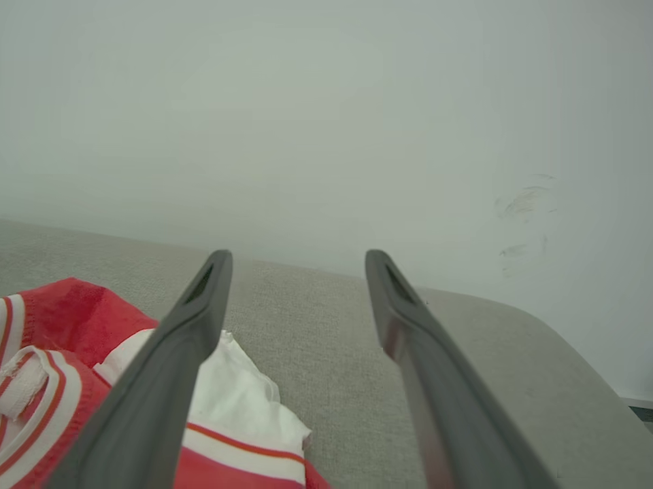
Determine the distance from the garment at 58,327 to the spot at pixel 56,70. 56.8 cm.
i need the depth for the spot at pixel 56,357 17.6 cm.
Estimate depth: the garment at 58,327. 21.2 cm.
